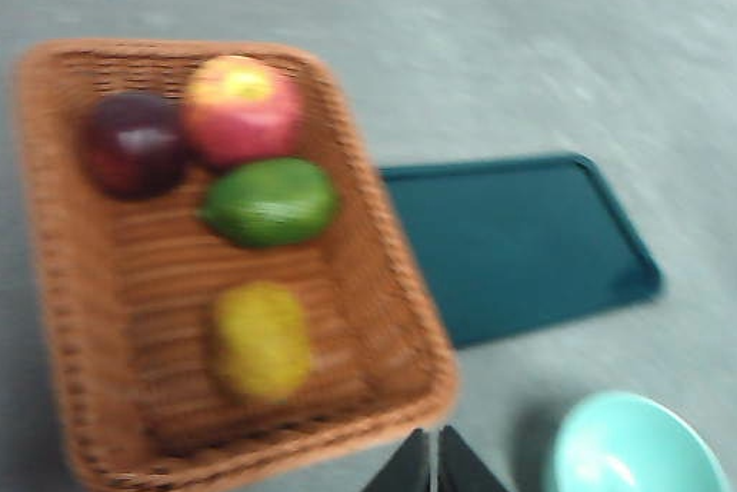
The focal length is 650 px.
To slide the basket at (133, 272) toward the centre of the photo, which side of it should you push on, left or right? -> left
Would the red apple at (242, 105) sit on the right once the photo is rotated through 180 degrees? -> yes
Is the basket at (133, 272) most distant from the left or right edge of the photo? -> right
If the image were rotated by four quarter turns, would the red apple sit on the left or right? -> left
Reading the photo row by row from the top, which of the red apple or the green fruit at (267, 203) would you reach first? -> the red apple
Would it be wrong to call the basket at (133, 272) the smaller one compared with the green fruit at (267, 203)? -> yes
